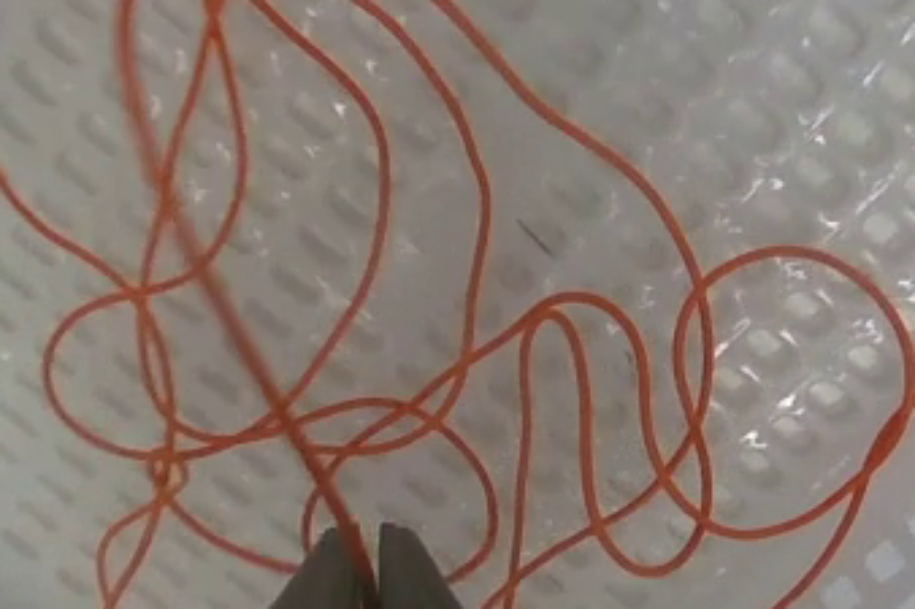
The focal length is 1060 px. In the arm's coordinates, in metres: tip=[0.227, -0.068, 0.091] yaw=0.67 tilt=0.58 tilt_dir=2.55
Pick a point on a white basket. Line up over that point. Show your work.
White basket: pixel (889, 20)
Where the gripper would land: (431, 418)
Offset right in the picture ~ 0.074 m
Offset up in the picture ~ 0.074 m
Picture right, in the arm's axes = (cos(yaw), sin(yaw)) = (cos(0.67), sin(0.67)) = (0.784, 0.621)
Picture up, in the arm's axes = (-sin(yaw), cos(yaw)) = (-0.621, 0.784)
Move = offset right * picture right + offset up * picture up = 0.074 * (0.784, 0.621) + 0.074 * (-0.621, 0.784) = (0.012, 0.104) m
New position = tip + move = (0.227, -0.068) + (0.012, 0.104) = (0.239, 0.036) m
Distance to move = sqrt(0.012**2 + 0.104**2) = 0.105 m
Already lined up (within 0.02 m)? 0.105 >= 0.02, so no
